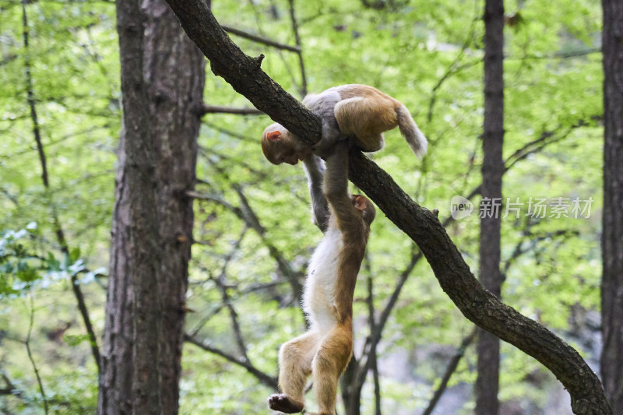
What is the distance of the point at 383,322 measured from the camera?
14.6m

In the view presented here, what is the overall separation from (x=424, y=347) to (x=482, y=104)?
62.2 feet

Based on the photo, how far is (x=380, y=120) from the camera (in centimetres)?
607

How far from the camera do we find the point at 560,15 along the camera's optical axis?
14.2 metres

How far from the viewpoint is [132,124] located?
6.95m

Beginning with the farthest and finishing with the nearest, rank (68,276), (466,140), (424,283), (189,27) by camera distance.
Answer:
1. (424,283)
2. (466,140)
3. (68,276)
4. (189,27)

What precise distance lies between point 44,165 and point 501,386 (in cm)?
1282

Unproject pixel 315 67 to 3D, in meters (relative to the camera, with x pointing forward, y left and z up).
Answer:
(15.01, -0.05, 2.06)

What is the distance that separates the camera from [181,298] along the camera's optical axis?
1059 cm

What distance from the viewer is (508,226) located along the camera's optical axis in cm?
1562

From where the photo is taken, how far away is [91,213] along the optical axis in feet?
41.3

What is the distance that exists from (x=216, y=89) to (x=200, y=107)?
4.27 meters

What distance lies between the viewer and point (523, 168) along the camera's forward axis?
17.8m

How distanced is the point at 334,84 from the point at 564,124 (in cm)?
314

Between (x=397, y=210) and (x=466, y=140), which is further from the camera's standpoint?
(x=466, y=140)

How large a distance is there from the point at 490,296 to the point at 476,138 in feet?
29.3

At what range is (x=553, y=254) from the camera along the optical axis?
1600 cm

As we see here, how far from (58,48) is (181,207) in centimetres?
283

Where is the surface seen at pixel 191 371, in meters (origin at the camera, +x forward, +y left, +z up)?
(23.11, 2.71, -3.72)

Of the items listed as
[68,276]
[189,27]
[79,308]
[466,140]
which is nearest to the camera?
[189,27]

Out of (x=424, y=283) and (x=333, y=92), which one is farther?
(x=424, y=283)

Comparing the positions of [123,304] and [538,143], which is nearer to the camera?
[123,304]

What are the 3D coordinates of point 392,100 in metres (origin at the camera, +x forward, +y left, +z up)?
(6.70, -0.53, 0.70)
